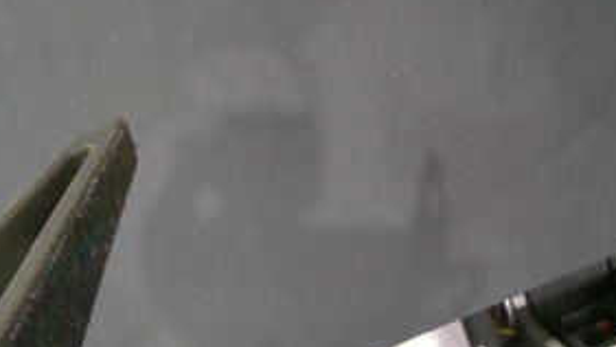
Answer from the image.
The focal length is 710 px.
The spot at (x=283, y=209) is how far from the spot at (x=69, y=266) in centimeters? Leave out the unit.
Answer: 21.7
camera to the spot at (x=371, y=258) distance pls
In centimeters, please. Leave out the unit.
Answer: 32.3
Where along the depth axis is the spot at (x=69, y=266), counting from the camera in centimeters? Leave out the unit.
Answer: 10.1
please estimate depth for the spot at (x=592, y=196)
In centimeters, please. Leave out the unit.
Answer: 33.0
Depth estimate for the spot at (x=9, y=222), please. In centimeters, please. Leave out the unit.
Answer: 9.7
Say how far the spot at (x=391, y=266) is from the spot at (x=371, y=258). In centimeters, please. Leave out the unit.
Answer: 1.0
